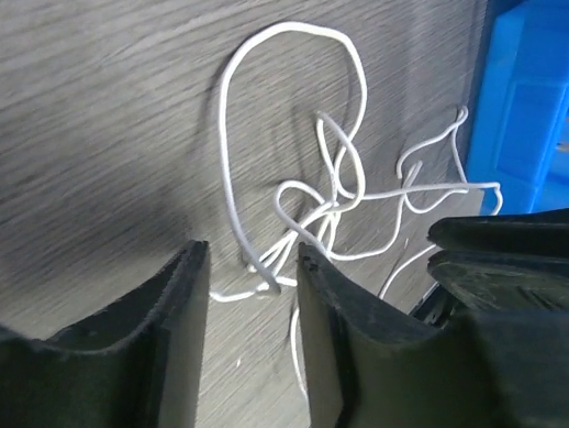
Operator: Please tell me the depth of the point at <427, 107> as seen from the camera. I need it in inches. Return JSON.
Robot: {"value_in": 10.0}
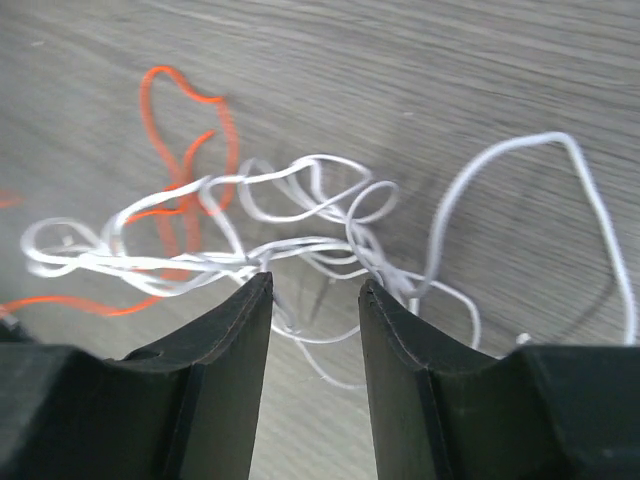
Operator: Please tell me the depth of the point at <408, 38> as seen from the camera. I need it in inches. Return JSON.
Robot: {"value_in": 5.7}
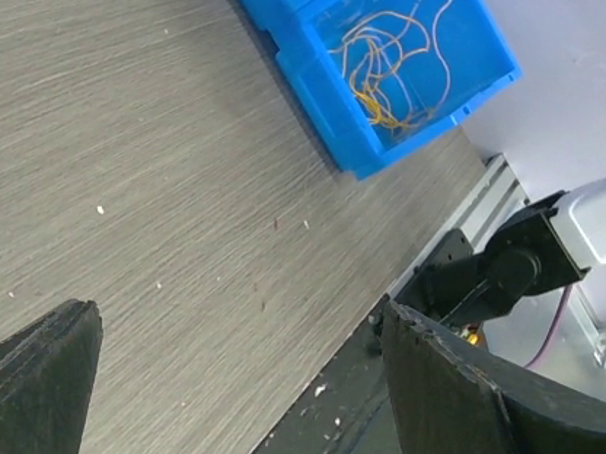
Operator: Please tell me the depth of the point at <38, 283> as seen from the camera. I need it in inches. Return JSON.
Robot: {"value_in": 12.4}
